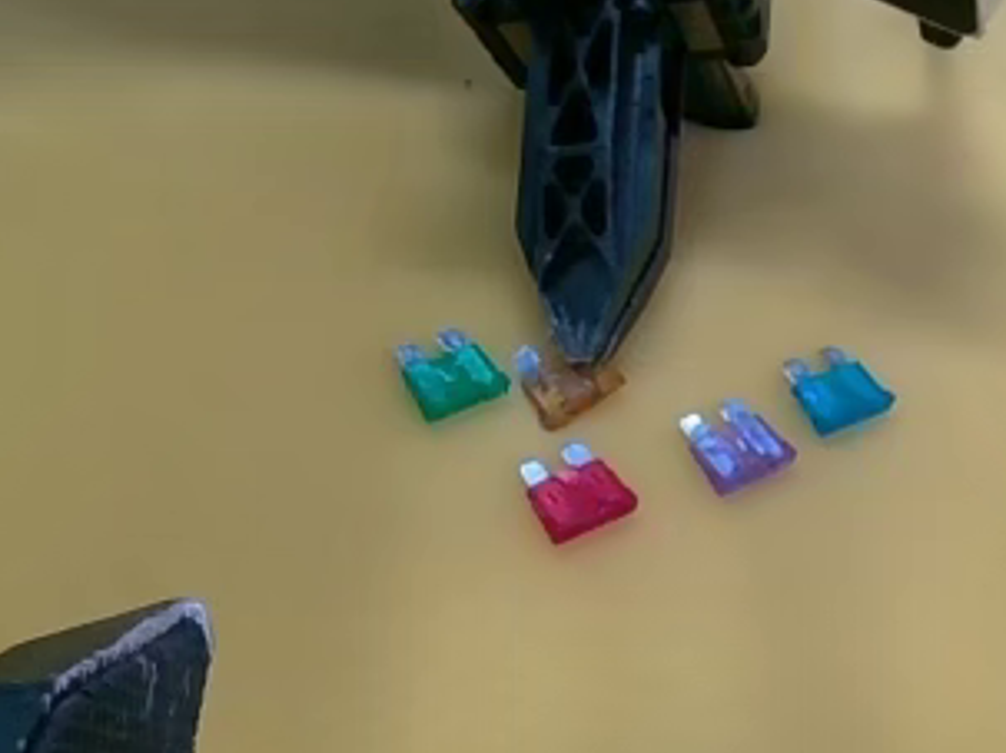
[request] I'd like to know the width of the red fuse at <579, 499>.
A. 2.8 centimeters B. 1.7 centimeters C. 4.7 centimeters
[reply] B.
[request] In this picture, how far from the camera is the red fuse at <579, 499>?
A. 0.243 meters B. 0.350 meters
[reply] A.
